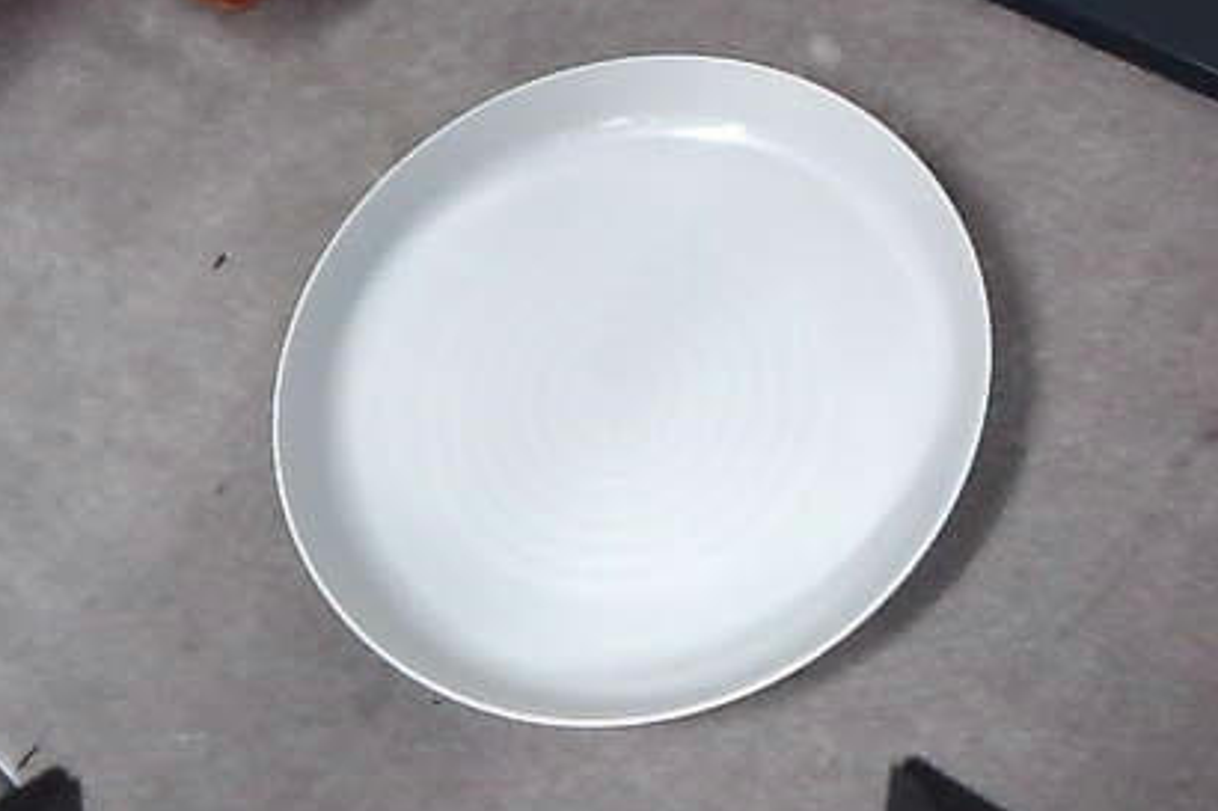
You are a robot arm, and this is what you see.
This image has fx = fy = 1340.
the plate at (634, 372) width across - 7.3 inches
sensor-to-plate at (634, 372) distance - 14.0 inches
